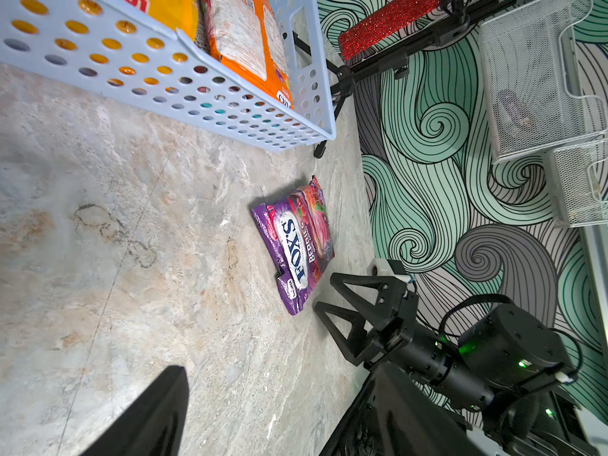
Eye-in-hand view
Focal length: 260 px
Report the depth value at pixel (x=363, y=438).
42.9 cm.
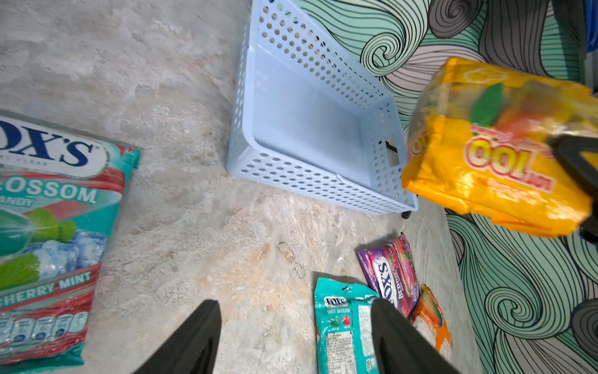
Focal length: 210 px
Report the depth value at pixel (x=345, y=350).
27.2 cm.
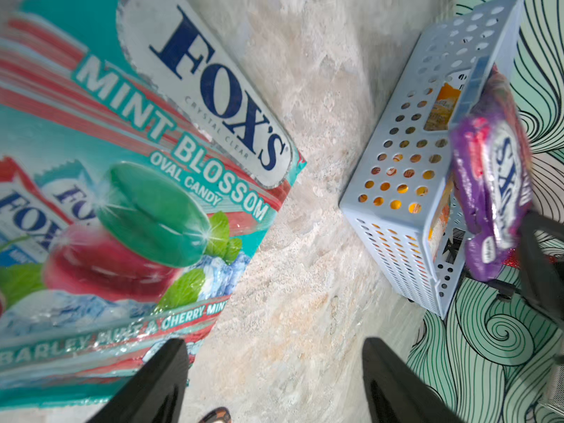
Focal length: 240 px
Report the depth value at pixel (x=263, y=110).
12.3 cm.
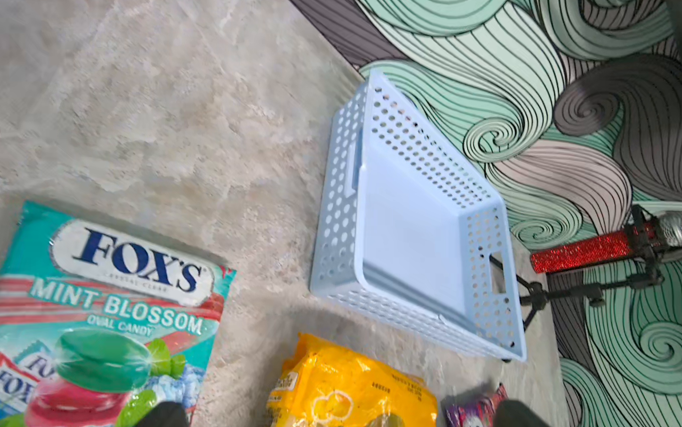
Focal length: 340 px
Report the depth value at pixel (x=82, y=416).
17.9 cm.
